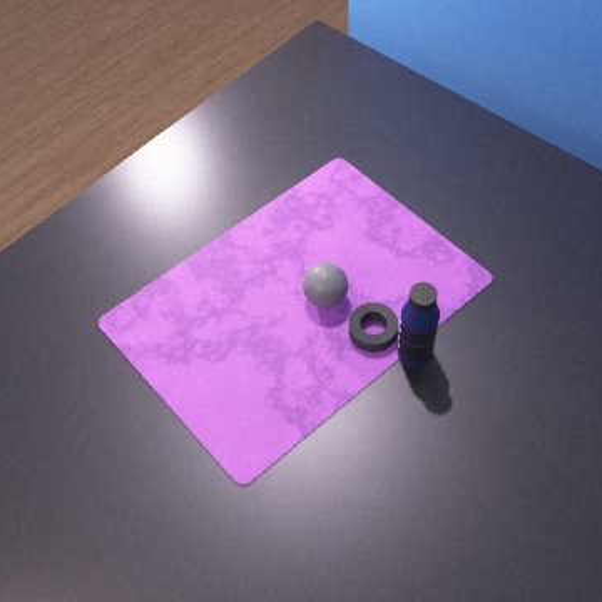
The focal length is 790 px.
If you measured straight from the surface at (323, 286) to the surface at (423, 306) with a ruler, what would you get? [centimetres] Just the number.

15

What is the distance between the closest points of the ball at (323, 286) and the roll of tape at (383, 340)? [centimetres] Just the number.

2

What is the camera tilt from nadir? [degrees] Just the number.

34

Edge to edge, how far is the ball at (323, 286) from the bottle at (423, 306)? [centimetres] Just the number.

8

